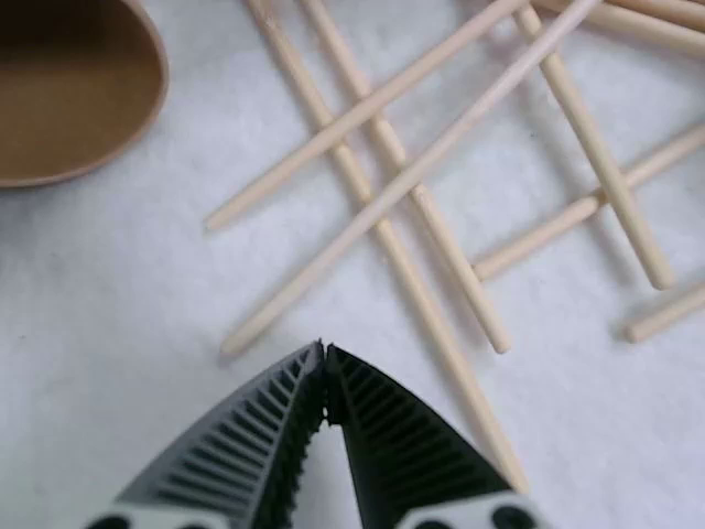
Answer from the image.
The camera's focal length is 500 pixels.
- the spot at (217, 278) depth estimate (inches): 6
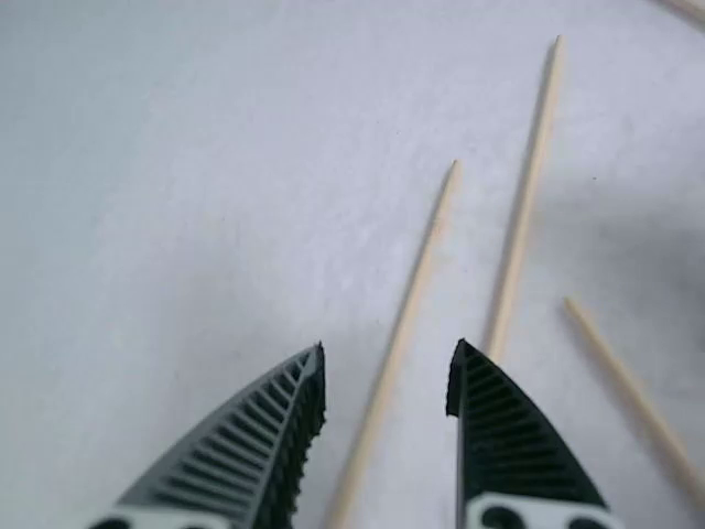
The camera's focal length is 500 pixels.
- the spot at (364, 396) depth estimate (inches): 7
